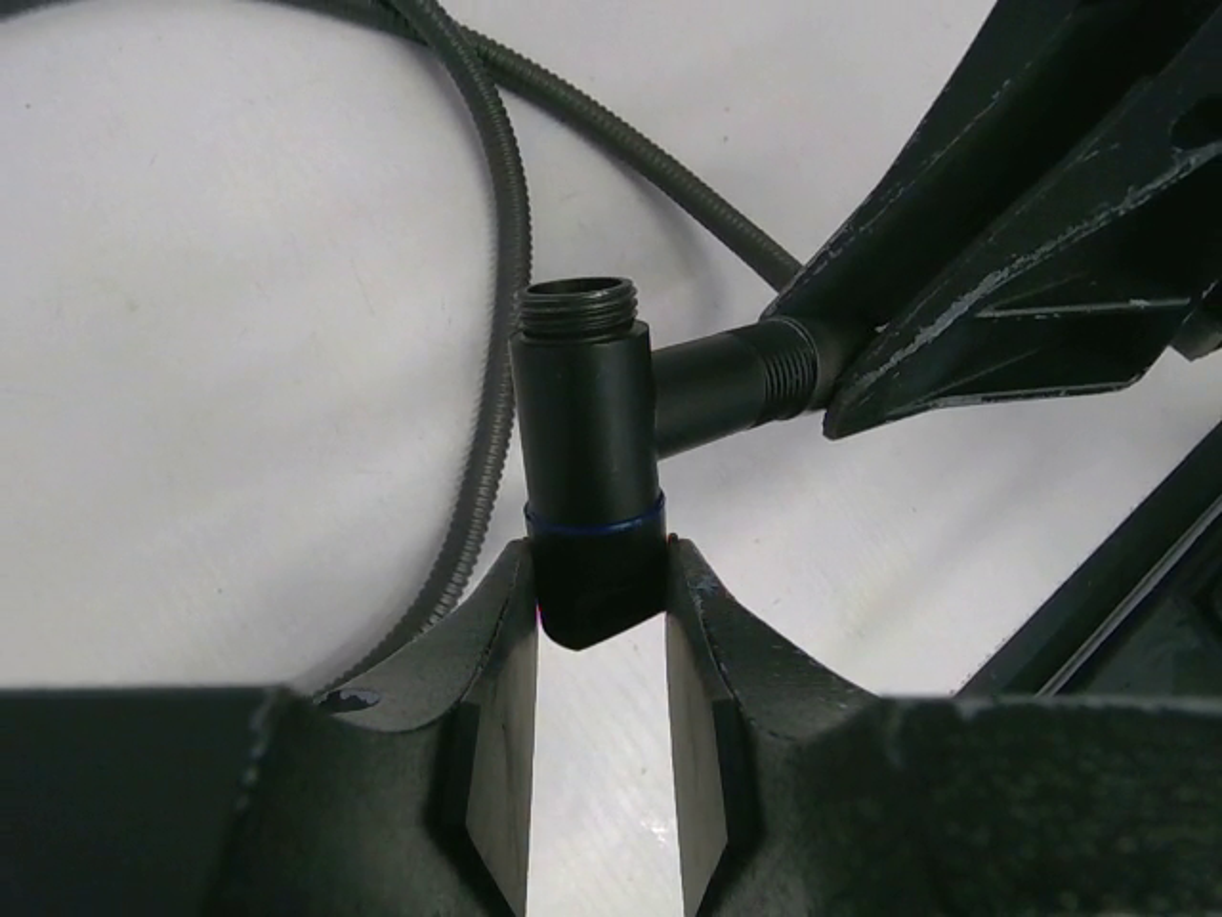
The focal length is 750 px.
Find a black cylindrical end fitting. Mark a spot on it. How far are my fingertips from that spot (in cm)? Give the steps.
Where the fingertips would meet: pixel (607, 557), depth ~ 14.9 cm
Black cylindrical end fitting: pixel (583, 362), depth ~ 11.1 cm
Forward = object depth - fingertip depth = 11.1 - 14.9 = -3.8 cm
Right of the fingertips ~ -0.3 cm
Down from the fingertips ~ -3.3 cm
Total distance = sqrt(forward**2 + right**2 + down**2) = sqrt((-3.8)**2 + (-0.3)**2 + (-3.3)**2) = 5.0 cm
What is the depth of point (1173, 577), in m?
0.36
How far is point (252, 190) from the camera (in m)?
0.28
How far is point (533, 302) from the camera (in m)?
0.11
